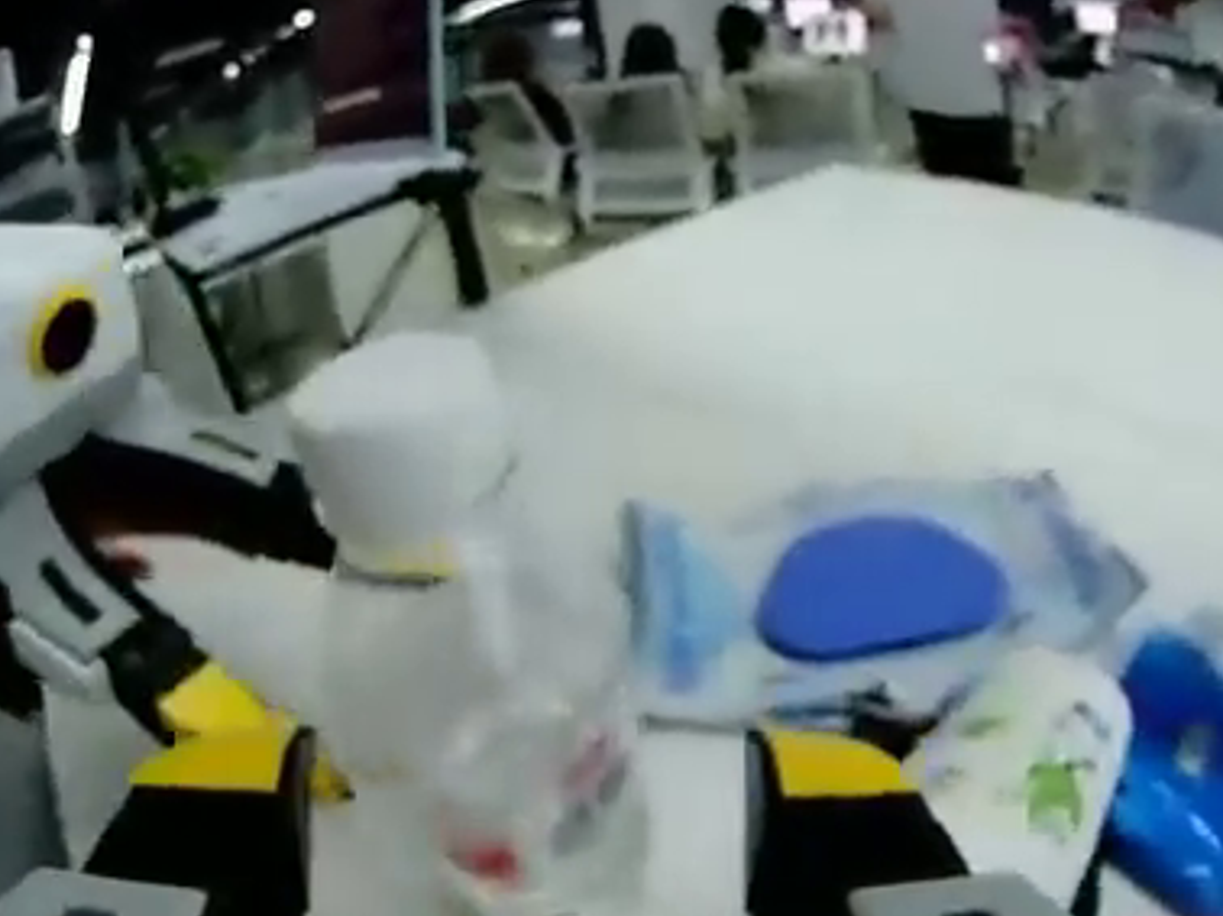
<question>After a pan to centre the white cap at <402, 438> that stops halfway, on which side of centre does the white cap at <402, 438> remain, right or left? Answer in JSON.</question>
<answer>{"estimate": "left"}</answer>
<question>Rotating the picture 90 degrees counterclockwise, which would sit farther left, the white cap at <402, 438> or the bottle at <473, 713>? Answer in JSON.</question>
<answer>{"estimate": "the white cap"}</answer>
<question>If a banner gradually covered the image from the top down, which of the white cap at <402, 438> or the bottle at <473, 713> would be hidden first? Answer in JSON.</question>
<answer>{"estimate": "the white cap"}</answer>
